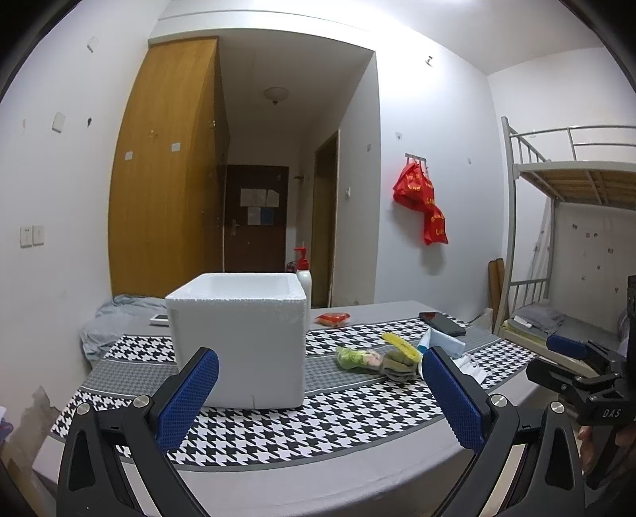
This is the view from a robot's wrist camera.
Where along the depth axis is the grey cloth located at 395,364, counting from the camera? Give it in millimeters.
386 mm.
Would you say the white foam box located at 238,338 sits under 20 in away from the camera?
Yes.
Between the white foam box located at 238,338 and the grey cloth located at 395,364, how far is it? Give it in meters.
0.26 m.
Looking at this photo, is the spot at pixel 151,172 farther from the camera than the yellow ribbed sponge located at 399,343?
Yes.
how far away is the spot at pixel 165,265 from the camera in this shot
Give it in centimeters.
135 cm.
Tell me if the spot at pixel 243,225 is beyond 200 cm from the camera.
Yes.
